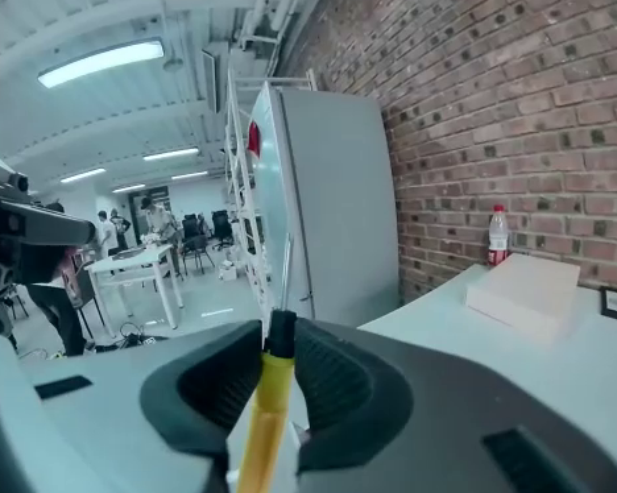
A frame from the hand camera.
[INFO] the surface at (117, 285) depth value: 1.47 meters
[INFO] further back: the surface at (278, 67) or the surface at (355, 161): the surface at (278, 67)
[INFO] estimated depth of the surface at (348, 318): 0.91 meters
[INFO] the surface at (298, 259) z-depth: 0.75 meters
